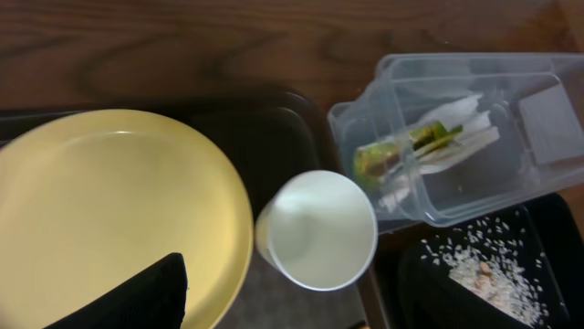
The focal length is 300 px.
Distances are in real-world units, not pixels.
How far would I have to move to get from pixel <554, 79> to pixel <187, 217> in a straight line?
460 mm
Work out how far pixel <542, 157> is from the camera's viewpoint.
393 mm
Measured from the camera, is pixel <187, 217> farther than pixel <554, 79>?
nope
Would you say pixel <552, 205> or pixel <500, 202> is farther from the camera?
pixel <552, 205>
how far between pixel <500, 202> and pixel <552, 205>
214 mm
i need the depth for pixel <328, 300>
263 mm
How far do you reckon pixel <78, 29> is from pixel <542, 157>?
545 mm
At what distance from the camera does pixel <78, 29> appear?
249 mm
